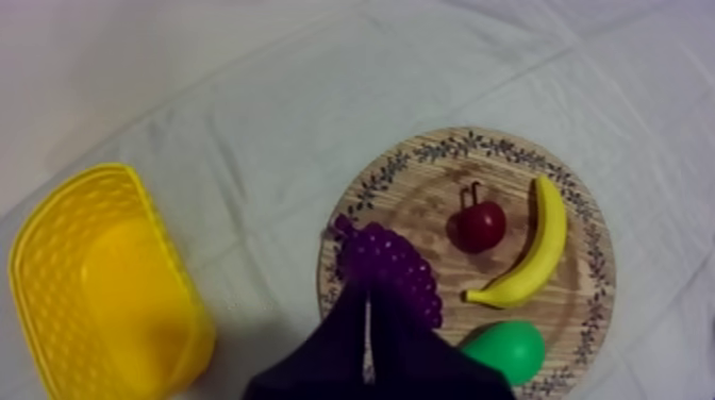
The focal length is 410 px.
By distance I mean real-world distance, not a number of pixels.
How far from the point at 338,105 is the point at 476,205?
0.200m

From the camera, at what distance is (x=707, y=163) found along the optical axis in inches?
17.71

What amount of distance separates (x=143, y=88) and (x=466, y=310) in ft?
1.614

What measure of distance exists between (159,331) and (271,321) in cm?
13.1

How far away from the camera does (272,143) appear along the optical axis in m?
0.464

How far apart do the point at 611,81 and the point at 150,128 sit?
63.4 cm

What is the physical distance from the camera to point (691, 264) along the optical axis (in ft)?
1.333

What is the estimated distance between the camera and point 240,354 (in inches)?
15.47

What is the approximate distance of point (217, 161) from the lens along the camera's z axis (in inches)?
18.04

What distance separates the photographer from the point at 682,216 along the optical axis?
427 millimetres

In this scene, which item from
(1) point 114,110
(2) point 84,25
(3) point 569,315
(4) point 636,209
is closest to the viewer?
(3) point 569,315

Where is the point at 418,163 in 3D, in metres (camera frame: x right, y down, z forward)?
(0.066, -0.043, 0.443)

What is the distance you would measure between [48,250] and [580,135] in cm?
64.9

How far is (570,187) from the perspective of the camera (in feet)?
1.406

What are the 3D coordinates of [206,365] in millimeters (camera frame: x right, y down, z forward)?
(-157, 169, 385)

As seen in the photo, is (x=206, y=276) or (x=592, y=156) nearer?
(x=206, y=276)

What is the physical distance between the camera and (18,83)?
0.481m

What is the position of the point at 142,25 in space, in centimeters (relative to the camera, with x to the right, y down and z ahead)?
(-33.1, -27.4, 52.6)

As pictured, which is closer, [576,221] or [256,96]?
[576,221]

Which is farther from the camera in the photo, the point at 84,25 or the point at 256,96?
the point at 84,25

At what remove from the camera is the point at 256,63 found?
19.66 inches

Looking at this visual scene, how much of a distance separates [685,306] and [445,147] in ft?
1.252

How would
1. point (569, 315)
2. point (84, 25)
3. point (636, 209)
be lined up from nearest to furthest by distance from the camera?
point (569, 315) → point (636, 209) → point (84, 25)
